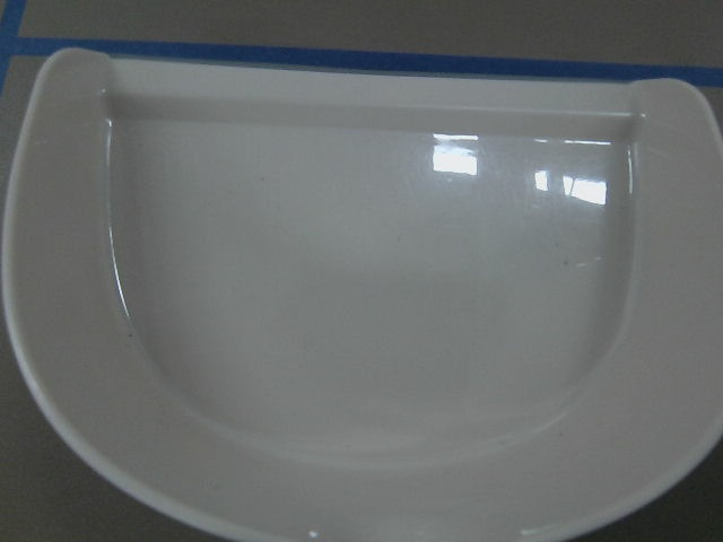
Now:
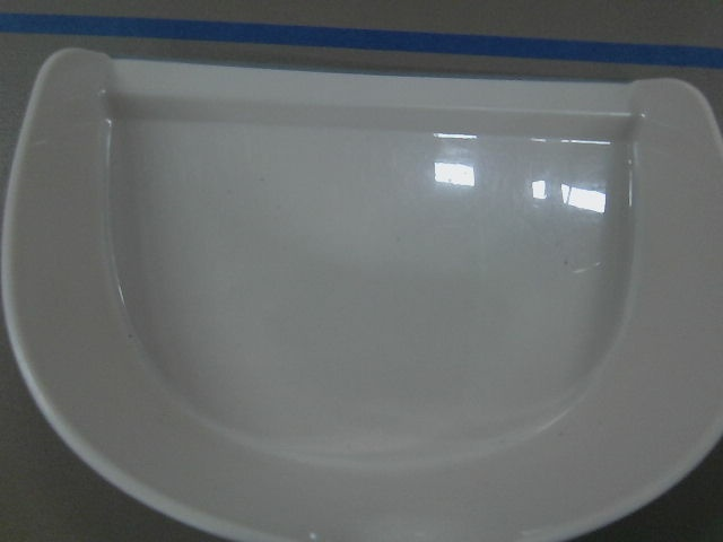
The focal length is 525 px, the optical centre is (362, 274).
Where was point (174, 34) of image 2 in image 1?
[213, 56]
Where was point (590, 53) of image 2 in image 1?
[607, 73]
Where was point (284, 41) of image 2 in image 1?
[316, 62]
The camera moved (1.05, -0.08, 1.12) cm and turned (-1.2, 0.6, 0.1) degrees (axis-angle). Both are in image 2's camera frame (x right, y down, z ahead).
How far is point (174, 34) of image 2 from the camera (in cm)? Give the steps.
Match in image 1: (213, 56)
Lens distortion: small
Without the rotation = (213, 56) rotated by (1.2, -0.6, -0.1) degrees = (205, 43)
Shift in x = 205 - 174 = 31 px
Pixels from centre = 205 - 362 = -157 px
Depth = (focal length * move right - pixels from centre * move ahead) / shift = (525 * 1.05 - (-157) * 1.12) / 31 = (551.25 - (-175.84)) / 31 = 727.09 / 31 = 23.5 cm
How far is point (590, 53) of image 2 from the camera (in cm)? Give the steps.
Match in image 1: (607, 73)
Lens distortion: small
Without the rotation = (607, 73) rotated by (1.2, -0.6, -0.1) degrees = (602, 61)
Shift in x = 602 - 590 = 12 px
Pixels from centre = 602 - 362 = 240 px
Depth = (focal length * move right - pixels from centre * move ahead) / shift = (525 * 1.05 - 240 * 1.12) / 12 = (551.25 - 268.8) / 12 = 282.45 / 12 = 23.5 cm
